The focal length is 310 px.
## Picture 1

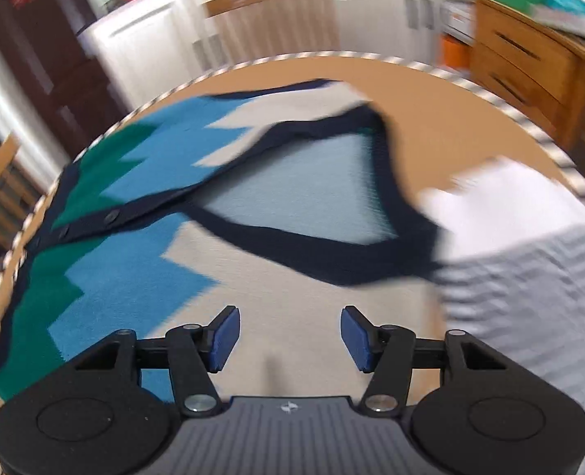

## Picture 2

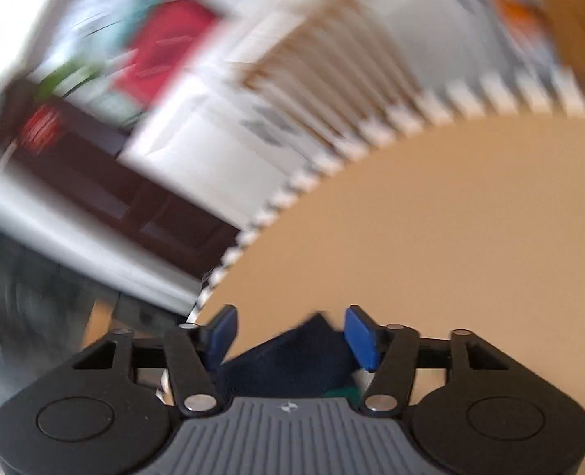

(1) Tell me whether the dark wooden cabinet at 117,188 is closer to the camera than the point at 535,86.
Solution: No
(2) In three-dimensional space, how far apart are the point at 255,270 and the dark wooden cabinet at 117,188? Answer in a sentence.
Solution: My estimate is 1711 millimeters.
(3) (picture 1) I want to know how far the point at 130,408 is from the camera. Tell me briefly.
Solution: 50 millimeters or so.
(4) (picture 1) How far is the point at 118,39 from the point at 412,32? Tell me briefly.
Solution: approx 1189 millimeters
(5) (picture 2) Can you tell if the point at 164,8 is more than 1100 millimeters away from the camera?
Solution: No
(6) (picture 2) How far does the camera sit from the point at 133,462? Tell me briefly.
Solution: Roughly 37 millimeters.
